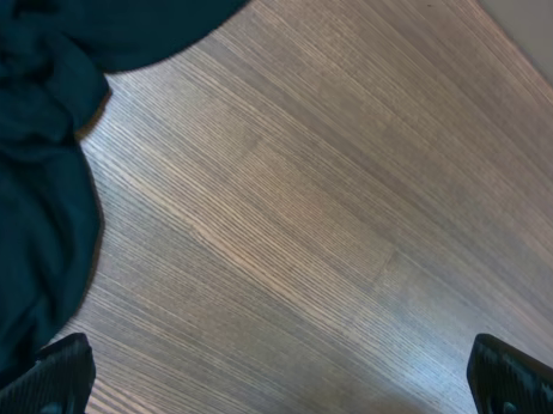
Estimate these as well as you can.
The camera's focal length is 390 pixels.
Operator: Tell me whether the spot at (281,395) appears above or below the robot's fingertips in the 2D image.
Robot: below
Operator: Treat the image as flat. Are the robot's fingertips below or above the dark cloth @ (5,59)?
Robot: below
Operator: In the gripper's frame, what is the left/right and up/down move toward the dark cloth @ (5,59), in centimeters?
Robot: 17.7 cm left, 5.4 cm up
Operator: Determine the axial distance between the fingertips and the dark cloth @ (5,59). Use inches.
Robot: around 7.6 in
